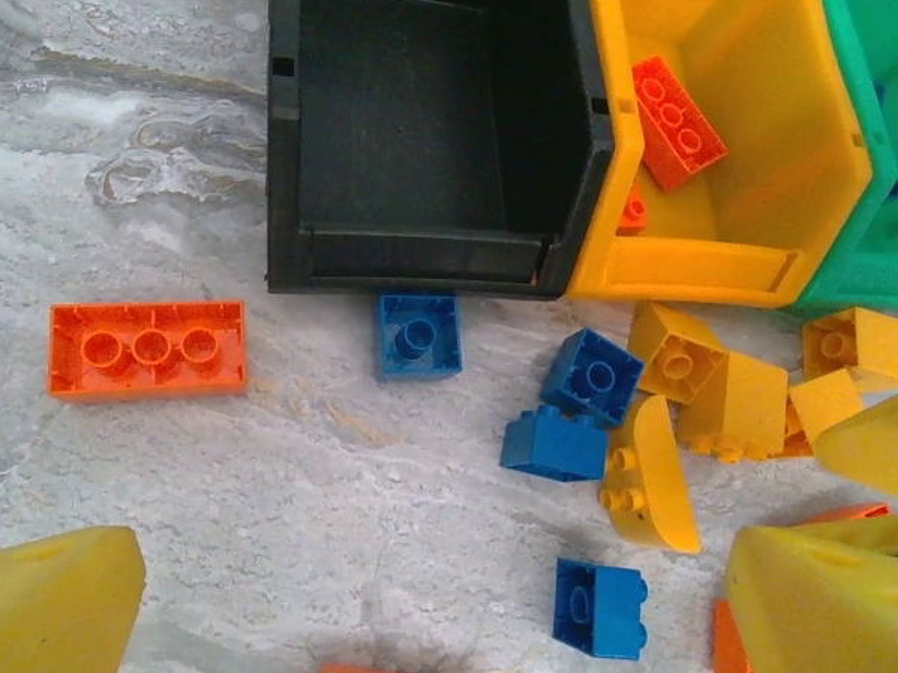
**If I want to set a napkin beside the small red-orange plastic brick near column 113, row 352 on the side away from the blue lego near column 600, row 600, which side of the small red-orange plastic brick near column 113, row 352 is that in the image, left or right?**
Left.

**If the image is rotated 180 degrees, which side of the blue lego near column 600, row 600 does the small red-orange plastic brick near column 113, row 352 end up on: left or right?**
Right.

**To tow the orange-yellow plastic bin near column 745, row 233 further from the centre of the photo, which side of it should the rope be tied to, right or left?**
Right.

**If the camera rolled a full turn around its lens axis, which side of the image would the orange-yellow plastic bin near column 745, row 233 be on, right or left?**
Right.

